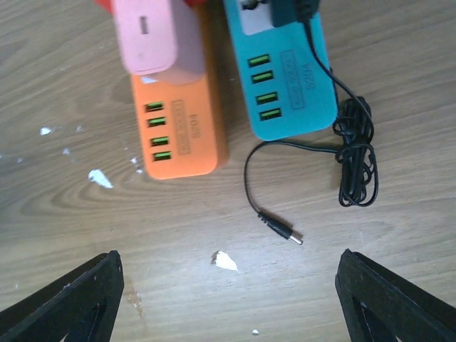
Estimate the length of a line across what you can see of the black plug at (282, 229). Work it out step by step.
Physical span: about 3.6 cm
Opposite edges: (258, 213), (302, 243)
Span in the image = sqrt((302 - 258)^2 + (243 - 213)^2) = 53 px
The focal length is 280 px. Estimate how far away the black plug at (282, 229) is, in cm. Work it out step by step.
Distance = focal length * physical span / span in the image = 280 * 3.6 / 53 = 19.0 cm
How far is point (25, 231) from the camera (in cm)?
25.1
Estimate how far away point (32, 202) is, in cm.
24.4
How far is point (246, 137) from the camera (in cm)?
19.6
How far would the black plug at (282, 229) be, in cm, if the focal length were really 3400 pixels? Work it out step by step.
Distance = focal length * physical span / span in the image = 3400 * 3.6 / 53 = 230.9 cm
